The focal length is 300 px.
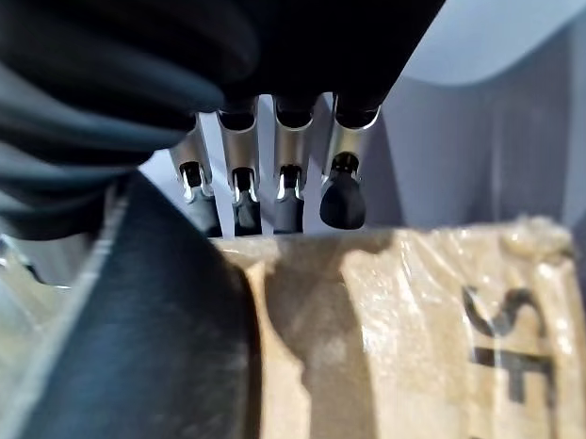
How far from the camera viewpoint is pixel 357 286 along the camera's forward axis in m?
0.12

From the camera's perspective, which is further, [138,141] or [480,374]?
[480,374]

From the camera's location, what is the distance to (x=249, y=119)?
5.02 inches

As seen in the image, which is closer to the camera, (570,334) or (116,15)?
(116,15)

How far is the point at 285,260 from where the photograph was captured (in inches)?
4.91

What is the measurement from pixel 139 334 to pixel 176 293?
15 millimetres

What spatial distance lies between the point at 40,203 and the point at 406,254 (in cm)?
11.7

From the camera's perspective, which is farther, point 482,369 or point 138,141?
point 482,369

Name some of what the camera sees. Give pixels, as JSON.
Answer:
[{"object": "cardboard", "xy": [403, 341]}]

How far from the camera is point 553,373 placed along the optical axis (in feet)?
0.33

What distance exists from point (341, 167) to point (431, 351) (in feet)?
0.26

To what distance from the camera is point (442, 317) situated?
112mm

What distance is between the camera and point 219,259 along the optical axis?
0.331 ft

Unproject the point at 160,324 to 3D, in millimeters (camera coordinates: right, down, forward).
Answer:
(-32, 26, 70)

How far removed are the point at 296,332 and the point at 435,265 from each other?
60mm

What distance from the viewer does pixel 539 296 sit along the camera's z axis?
0.353 feet

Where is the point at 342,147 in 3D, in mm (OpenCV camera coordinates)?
(20, -29, 124)

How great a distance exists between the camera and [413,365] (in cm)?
11.0
